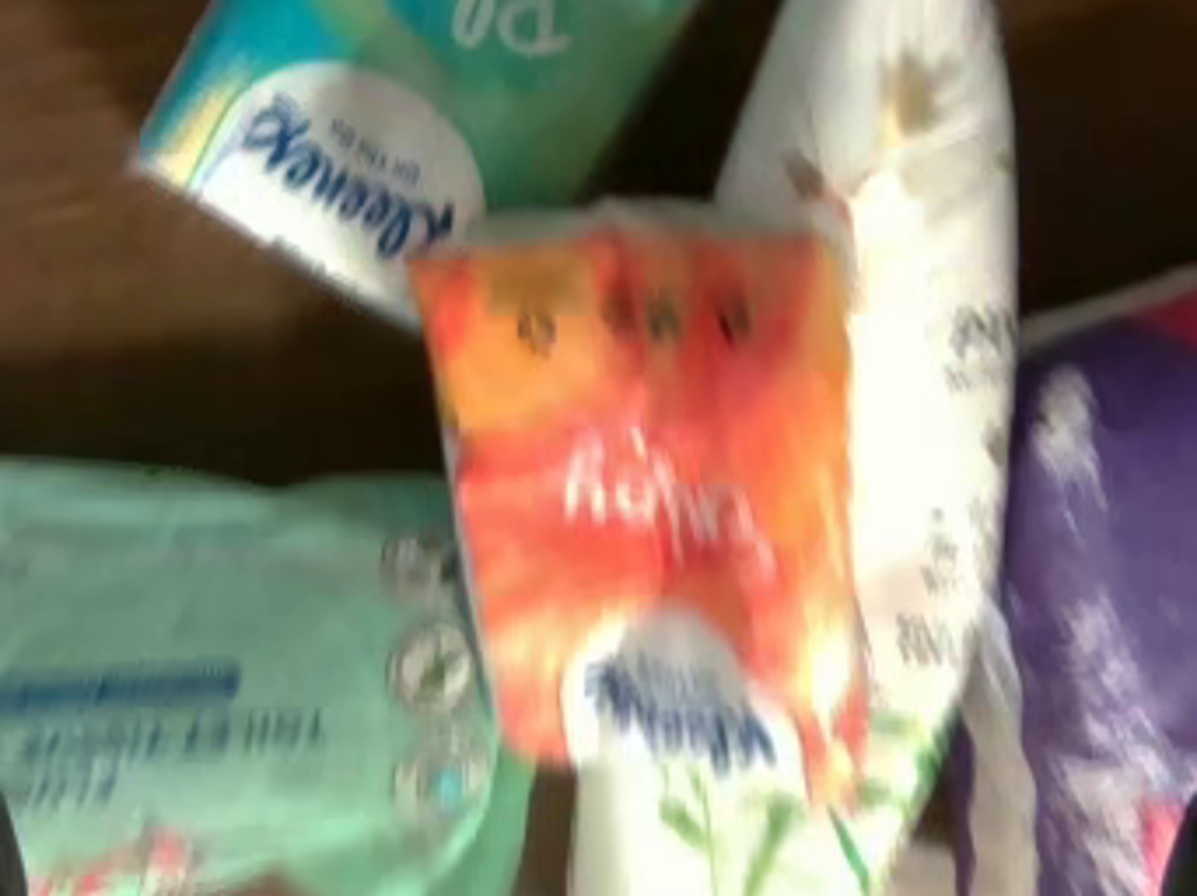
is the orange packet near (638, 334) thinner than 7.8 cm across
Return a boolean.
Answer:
True
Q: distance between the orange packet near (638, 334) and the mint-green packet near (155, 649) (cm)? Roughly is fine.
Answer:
8 cm
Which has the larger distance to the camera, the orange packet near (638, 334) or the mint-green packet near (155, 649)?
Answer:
The mint-green packet
